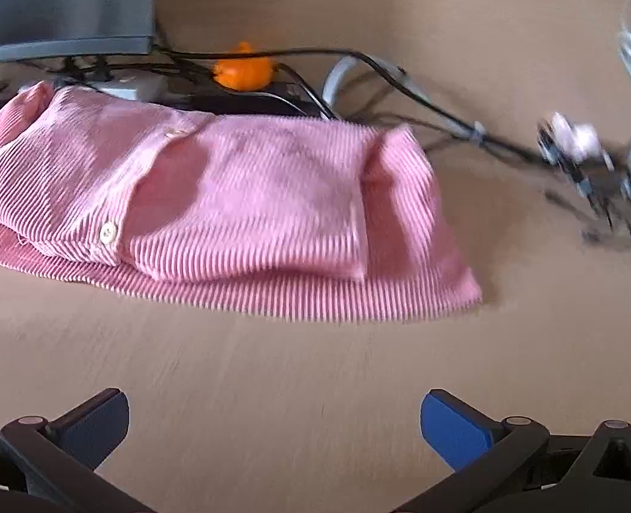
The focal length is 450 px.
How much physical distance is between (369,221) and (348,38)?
247 mm

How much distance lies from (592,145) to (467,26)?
0.583 ft

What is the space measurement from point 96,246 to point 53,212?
0.045 m

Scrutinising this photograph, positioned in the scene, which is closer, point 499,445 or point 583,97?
point 499,445

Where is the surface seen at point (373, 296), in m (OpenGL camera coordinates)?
(0.033, -0.023, -0.253)

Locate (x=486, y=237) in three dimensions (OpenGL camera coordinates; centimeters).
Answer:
(13.2, 1.6, -33.0)

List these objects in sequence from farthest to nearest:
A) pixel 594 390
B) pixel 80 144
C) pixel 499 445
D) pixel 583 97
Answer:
pixel 583 97 > pixel 80 144 > pixel 594 390 > pixel 499 445

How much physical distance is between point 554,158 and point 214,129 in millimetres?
337

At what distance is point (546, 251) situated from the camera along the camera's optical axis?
32.9cm

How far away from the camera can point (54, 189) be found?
258 millimetres

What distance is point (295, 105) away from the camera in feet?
1.360

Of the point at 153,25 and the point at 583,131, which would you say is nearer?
the point at 153,25

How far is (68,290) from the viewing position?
235 mm

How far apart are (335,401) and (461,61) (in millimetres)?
374

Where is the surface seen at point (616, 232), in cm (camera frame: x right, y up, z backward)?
(30.1, 2.9, -37.6)

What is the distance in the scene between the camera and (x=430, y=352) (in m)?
0.236

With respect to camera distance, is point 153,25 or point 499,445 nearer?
point 499,445

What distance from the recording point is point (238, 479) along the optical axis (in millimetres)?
168

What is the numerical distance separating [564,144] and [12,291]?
50.3 centimetres

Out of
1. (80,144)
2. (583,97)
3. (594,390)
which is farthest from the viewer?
(583,97)

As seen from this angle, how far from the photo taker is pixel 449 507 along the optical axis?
0.194 ft

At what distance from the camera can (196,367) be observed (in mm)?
209

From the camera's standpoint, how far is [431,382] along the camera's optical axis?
0.220 m
